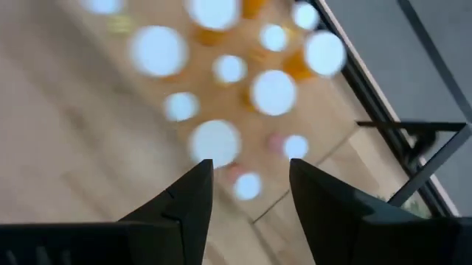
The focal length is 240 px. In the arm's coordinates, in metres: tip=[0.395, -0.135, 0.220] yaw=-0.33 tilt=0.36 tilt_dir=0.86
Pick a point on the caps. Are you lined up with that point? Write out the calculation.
Caps: at (214, 141)
Going straight down, the gripper lands at: (231, 149)
Offset right in the picture ≈ -0.015 m
Offset up in the picture ≈ 0.007 m
Picture right, in the arm's axes = (cos(yaw), sin(yaw)) = (cos(-0.33), sin(-0.33)) = (0.946, -0.324)
Picture up, in the arm's axes = (-sin(yaw), cos(yaw)) = (0.324, 0.946)
Move = offset right × picture right + offset up × picture up = -0.015 × (0.946, -0.324) + 0.007 × (0.324, 0.946) = (-0.012, 0.011) m
Target = tip + move = (0.395, -0.135) + (-0.012, 0.011) = (0.383, -0.124) m
Distance to move = √((-0.012)² + 0.011²) = 0.016 m
Lined up (within 0.02 m)? 0.016 < 0.02, so yes
